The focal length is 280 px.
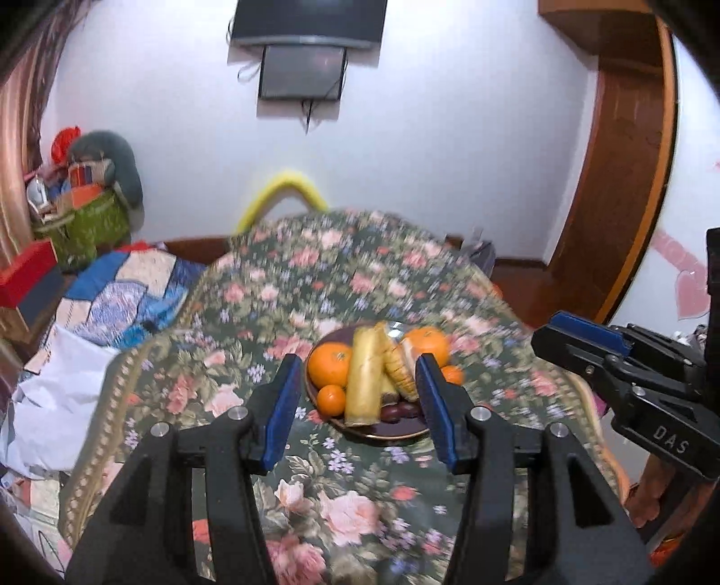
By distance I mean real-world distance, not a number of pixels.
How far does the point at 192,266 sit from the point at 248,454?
940mm

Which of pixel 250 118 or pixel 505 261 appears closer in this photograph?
pixel 250 118

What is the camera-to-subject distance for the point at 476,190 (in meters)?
1.595

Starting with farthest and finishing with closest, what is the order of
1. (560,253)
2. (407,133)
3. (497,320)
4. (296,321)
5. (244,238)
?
(560,253) > (407,133) > (244,238) > (497,320) > (296,321)

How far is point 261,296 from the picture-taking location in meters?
0.486

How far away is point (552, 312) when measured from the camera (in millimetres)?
1643

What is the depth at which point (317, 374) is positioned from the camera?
11.49 inches

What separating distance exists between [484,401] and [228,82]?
155.7 cm

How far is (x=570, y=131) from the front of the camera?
1390 millimetres

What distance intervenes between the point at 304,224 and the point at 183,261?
1.619ft

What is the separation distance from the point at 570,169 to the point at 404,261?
207.5 cm

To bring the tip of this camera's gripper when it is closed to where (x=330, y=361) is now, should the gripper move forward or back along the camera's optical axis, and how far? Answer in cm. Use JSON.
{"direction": "forward", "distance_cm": 16.4}

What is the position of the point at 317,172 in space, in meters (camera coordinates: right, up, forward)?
(-0.229, 0.623, 1.351)

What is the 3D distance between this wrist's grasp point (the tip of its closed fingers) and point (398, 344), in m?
0.185

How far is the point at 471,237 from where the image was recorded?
1803mm

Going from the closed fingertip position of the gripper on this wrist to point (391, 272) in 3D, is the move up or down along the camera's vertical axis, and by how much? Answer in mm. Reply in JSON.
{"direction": "up", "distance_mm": 74}

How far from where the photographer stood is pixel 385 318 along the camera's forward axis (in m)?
0.466

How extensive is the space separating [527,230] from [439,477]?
217.1 cm

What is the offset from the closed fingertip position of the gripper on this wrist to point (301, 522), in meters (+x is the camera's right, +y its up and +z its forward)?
(-0.051, -0.166, 0.042)

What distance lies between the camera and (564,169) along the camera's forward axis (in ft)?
5.217

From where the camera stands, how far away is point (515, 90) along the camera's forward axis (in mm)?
1200

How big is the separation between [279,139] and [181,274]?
84.5 cm

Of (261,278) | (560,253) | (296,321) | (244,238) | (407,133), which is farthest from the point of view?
(560,253)

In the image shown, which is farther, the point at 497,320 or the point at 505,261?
the point at 505,261

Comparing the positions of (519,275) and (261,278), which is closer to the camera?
(261,278)

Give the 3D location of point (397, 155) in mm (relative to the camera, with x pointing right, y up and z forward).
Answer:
(200, 740, 1383)

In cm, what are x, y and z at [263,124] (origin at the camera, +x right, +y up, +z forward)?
(-48.5, 82.4, 113.8)
